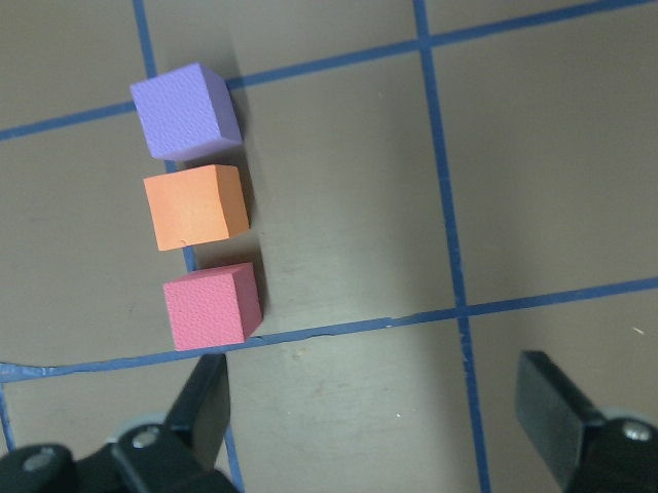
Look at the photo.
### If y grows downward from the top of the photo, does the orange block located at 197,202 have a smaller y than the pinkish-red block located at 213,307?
Yes

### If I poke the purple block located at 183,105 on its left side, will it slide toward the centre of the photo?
Yes

